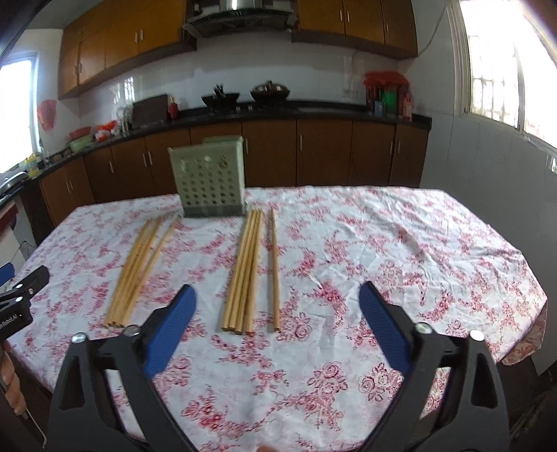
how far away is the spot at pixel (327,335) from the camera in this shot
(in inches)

7.8 in

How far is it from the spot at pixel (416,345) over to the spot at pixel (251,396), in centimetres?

15.7 cm

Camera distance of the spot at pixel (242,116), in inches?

51.2 in

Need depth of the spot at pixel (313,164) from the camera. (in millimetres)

1515 mm

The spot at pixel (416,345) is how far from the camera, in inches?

2.2 in

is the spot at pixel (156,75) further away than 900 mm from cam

yes

